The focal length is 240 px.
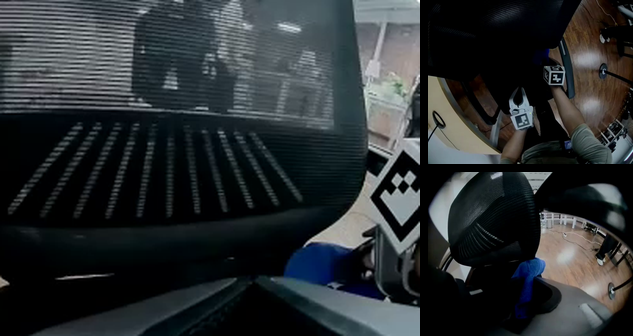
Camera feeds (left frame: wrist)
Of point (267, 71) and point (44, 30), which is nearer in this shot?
point (44, 30)

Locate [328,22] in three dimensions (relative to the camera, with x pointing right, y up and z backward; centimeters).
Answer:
(14.8, 19.1, -25.4)

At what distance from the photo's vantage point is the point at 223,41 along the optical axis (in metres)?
0.234

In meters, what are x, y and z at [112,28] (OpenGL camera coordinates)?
(-0.097, 0.131, -0.205)

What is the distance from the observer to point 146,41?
0.709 ft

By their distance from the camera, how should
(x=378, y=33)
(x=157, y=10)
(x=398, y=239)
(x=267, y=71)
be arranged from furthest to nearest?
(x=378, y=33) > (x=267, y=71) > (x=157, y=10) > (x=398, y=239)

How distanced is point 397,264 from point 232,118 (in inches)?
8.05

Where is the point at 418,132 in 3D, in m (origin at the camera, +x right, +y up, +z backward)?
(2.337, 0.404, -2.036)

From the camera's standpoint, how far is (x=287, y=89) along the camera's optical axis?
0.251 metres

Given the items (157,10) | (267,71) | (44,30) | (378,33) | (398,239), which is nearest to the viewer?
(398,239)

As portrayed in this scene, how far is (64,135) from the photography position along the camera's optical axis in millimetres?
203

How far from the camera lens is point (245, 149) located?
0.254 metres

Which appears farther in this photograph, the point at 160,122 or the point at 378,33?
the point at 378,33

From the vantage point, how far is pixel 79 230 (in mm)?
233

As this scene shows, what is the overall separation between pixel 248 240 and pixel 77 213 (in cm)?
20.7

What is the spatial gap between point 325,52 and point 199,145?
0.635 ft

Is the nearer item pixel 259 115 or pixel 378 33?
pixel 259 115

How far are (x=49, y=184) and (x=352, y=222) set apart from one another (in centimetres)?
149.4

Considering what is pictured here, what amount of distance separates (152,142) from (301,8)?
241 millimetres

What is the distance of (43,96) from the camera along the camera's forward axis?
0.189 meters

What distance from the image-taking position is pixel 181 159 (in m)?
0.245

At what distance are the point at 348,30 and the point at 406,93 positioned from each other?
3.045m

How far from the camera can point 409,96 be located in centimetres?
213.5
